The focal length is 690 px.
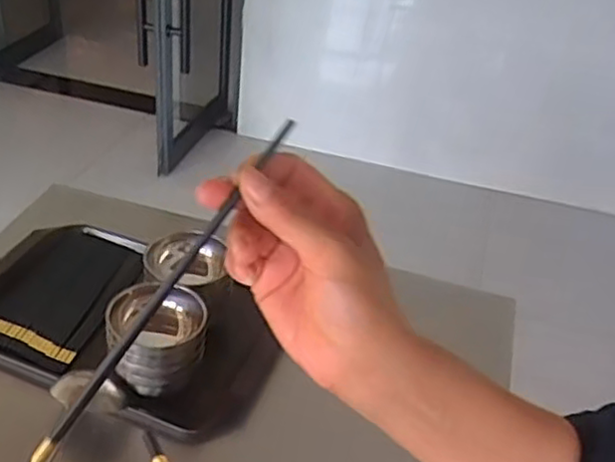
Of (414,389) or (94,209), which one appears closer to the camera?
(414,389)

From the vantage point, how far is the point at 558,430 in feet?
1.291

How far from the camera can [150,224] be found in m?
1.136

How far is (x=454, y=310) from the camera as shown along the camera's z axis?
106.4 cm

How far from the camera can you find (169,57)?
2.501m

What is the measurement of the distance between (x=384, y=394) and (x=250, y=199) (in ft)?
0.406

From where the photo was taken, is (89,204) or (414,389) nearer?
(414,389)

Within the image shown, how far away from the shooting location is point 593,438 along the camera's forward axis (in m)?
0.404

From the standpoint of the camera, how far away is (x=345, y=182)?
2.888 metres

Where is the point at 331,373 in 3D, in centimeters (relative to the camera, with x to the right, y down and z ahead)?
(1.2, 7.5, 35.9)

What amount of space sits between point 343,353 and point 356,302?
0.096 feet

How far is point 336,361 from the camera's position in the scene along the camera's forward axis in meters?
0.352

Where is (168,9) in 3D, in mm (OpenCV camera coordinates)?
(-474, -746, 2352)

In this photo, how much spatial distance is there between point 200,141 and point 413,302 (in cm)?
191.5

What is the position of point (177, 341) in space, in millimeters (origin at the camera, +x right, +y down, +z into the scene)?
(-146, 124, 756)

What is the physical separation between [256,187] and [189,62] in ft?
7.584

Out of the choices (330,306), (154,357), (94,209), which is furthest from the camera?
(94,209)

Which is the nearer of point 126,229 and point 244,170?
point 244,170

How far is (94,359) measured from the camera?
0.827 meters

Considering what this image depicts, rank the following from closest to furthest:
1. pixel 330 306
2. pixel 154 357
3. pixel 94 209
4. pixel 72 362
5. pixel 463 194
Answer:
pixel 330 306 → pixel 154 357 → pixel 72 362 → pixel 94 209 → pixel 463 194

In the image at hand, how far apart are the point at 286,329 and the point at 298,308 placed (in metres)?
0.013

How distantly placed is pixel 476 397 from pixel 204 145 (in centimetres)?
252.7

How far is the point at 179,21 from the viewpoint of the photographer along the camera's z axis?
93.21 inches
